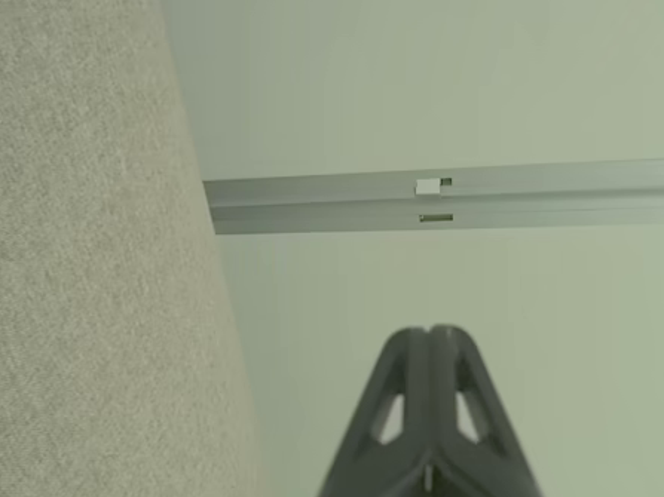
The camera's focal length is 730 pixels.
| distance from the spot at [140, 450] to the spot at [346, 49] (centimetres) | 47.9 |
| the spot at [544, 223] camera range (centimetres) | 74.7 |
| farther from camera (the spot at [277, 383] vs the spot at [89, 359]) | spot at [277, 383] |
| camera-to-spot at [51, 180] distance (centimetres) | 26.6 |
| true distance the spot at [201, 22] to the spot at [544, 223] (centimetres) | 39.2 |
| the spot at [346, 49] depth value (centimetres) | 69.6 |
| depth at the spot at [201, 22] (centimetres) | 70.6 |
